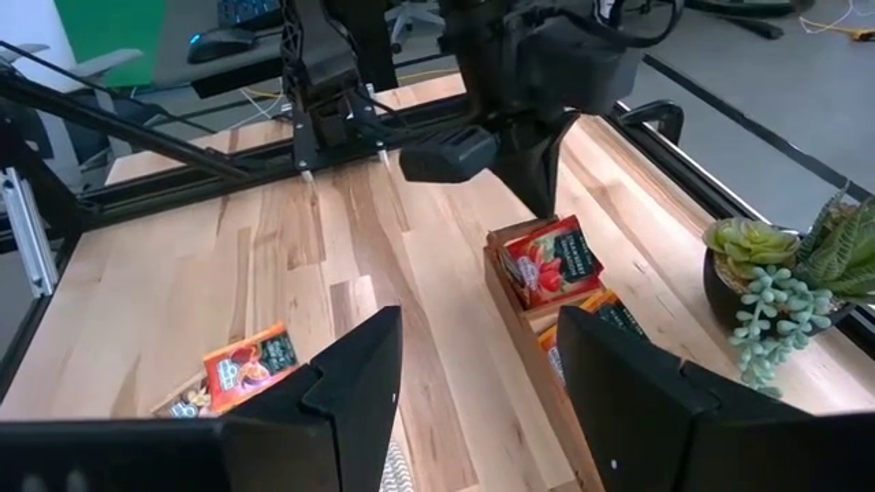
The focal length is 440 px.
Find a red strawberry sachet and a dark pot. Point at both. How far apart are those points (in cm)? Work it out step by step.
Red strawberry sachet: pixel (551, 264), depth ~ 33.9 cm
Dark pot: pixel (725, 301), depth ~ 34.2 cm
Offset across the image ~ 14.0 cm
Depth offset = 34.2 - 33.9 = 0.3 cm
Total distance = sqrt(offset across the image**2 + depth offset**2) = sqrt(14.0**2 + 0.3**2) = 14.0 cm
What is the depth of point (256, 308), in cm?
45.3
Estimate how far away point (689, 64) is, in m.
2.476
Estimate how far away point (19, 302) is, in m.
0.501
